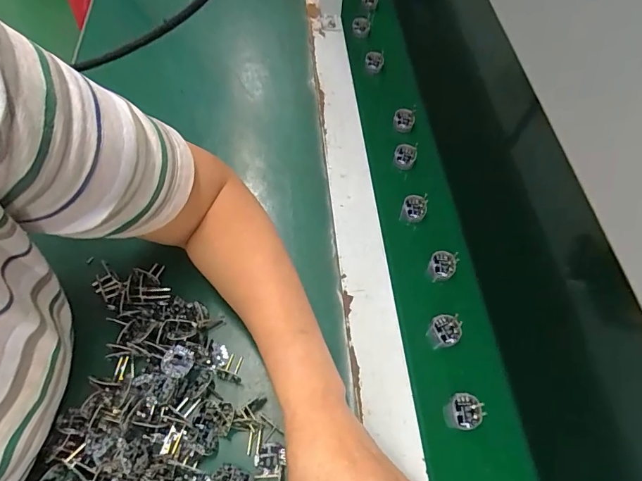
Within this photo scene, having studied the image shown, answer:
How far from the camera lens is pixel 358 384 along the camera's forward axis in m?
0.346

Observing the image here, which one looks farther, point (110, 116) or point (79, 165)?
point (110, 116)

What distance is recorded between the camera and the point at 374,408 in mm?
338

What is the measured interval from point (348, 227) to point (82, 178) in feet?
0.822

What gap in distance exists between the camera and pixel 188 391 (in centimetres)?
33.2

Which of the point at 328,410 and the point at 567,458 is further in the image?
the point at 567,458

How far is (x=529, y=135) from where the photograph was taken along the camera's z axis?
80.1cm

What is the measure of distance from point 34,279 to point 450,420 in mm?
329

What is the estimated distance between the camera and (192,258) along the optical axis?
369mm

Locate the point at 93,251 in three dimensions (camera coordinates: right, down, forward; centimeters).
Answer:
(-20.9, 1.0, 39.5)

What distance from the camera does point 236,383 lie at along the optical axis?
13.77 inches

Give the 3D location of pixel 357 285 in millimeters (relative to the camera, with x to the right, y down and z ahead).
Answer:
(36, 44, 394)

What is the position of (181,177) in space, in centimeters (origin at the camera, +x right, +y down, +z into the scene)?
(-10.2, -4.6, 31.3)

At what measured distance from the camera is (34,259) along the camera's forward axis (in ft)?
0.871

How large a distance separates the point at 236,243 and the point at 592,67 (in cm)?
31.3

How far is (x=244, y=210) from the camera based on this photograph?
0.361 meters

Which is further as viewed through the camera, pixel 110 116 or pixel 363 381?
pixel 363 381

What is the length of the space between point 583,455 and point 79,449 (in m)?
0.572

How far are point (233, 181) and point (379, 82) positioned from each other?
0.334 m

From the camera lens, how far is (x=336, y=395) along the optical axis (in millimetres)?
295

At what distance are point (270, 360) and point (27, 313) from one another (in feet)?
0.504

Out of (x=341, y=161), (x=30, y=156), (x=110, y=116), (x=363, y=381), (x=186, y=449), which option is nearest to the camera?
(x=30, y=156)

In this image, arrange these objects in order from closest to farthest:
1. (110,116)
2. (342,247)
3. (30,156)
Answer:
(30,156)
(110,116)
(342,247)
